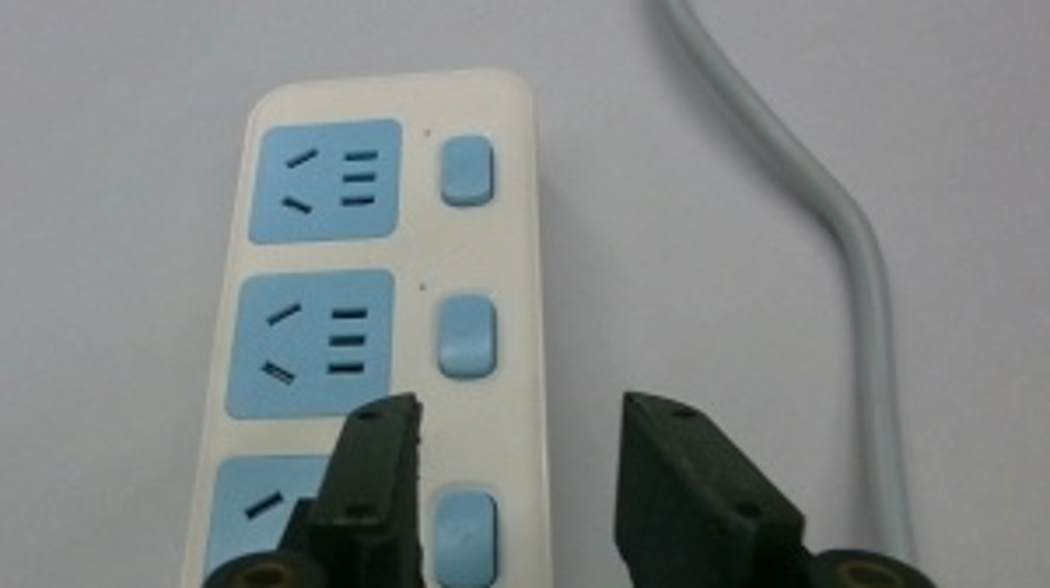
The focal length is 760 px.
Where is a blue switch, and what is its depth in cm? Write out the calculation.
Location: (467, 341)
Edges: (439, 337), (495, 337)
Size in pixels = 495 - 439 = 56 px
Actual size: about 1.1 cm
Distance = focal length * actual size / size in pixels = 760 * 1.1 / 56 = 14.9 cm
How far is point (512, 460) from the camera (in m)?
0.146
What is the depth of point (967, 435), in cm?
16.7
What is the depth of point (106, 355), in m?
0.200
